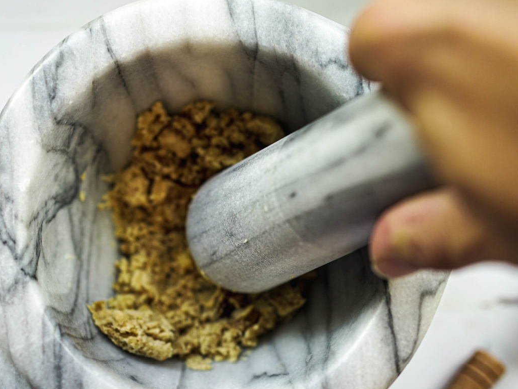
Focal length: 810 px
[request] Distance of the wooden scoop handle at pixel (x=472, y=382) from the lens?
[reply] That's 28.3 cm.
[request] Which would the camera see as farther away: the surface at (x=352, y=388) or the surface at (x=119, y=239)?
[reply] The surface at (x=119, y=239) is further.
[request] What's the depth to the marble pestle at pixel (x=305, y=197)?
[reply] I'd estimate 17.2 cm.
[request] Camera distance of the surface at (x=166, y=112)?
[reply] 22.7 cm.
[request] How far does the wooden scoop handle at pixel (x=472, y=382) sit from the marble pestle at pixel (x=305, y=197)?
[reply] ~14.5 cm
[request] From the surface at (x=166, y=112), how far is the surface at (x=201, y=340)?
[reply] Somewhere around 6.4 cm.
